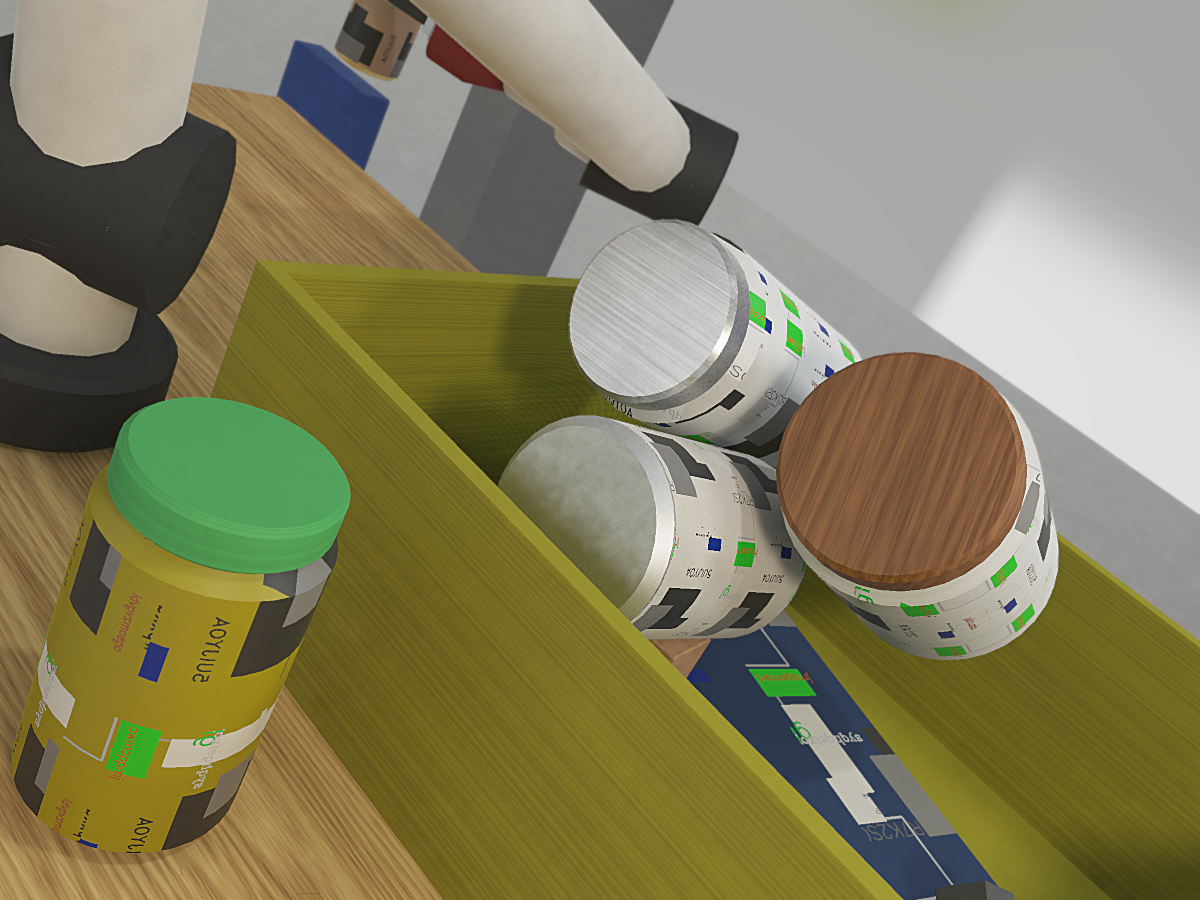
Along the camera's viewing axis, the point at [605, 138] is 69 cm out.
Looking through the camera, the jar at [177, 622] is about 30 cm away.
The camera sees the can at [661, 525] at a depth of 37 cm.
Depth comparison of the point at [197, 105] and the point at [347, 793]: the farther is the point at [197, 105].
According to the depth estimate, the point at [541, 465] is 40 cm from the camera.
